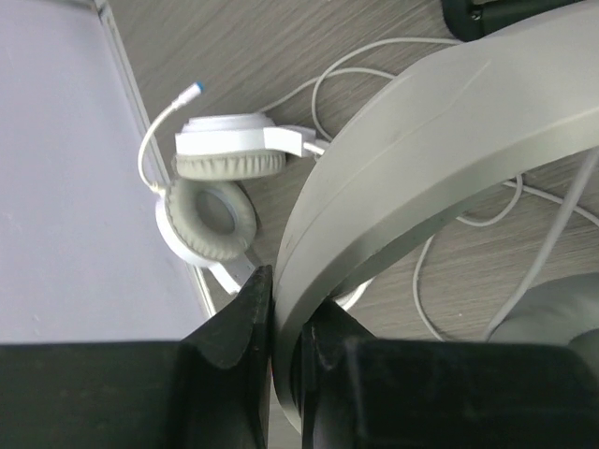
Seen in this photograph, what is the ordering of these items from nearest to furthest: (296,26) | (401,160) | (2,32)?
1. (401,160)
2. (296,26)
3. (2,32)

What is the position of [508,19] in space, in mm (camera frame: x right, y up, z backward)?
(137, 134, -266)

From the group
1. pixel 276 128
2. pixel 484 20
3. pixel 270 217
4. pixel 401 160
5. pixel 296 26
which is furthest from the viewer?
pixel 270 217

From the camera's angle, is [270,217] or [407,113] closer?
[407,113]

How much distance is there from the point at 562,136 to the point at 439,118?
0.072ft

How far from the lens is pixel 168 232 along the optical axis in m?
0.38

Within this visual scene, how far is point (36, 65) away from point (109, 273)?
28.3 cm

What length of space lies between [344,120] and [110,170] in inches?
13.84

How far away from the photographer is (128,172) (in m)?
0.57

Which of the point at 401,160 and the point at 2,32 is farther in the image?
the point at 2,32

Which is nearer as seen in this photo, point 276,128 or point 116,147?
point 276,128

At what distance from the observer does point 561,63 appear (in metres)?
0.07

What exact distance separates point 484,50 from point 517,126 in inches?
0.99

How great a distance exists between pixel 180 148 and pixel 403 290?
0.24 meters

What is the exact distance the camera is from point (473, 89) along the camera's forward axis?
0.08 meters

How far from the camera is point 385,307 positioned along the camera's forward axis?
0.38 metres

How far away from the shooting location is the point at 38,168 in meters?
0.47

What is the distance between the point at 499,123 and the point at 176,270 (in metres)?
0.56

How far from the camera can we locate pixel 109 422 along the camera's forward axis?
0.107 ft

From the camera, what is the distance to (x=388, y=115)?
0.09 metres

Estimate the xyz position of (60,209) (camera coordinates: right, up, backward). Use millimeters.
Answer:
(-290, 19, -482)

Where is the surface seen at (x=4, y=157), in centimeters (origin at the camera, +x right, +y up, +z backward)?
(-33.5, 7.6, -44.7)

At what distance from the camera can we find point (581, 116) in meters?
0.07
